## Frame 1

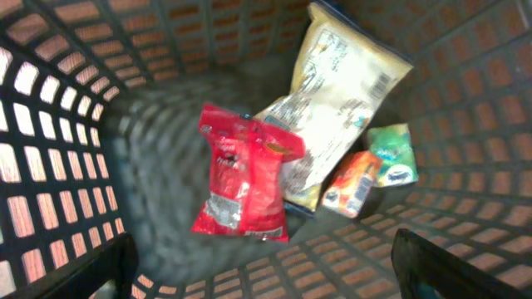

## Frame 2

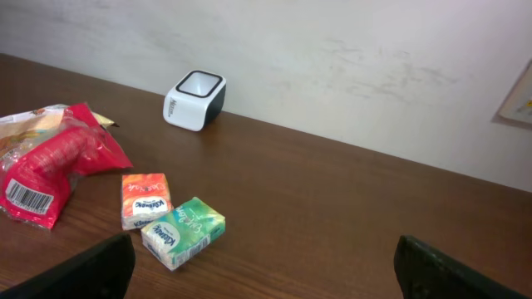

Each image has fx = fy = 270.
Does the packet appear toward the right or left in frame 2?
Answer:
left
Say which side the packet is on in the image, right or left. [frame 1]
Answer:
right
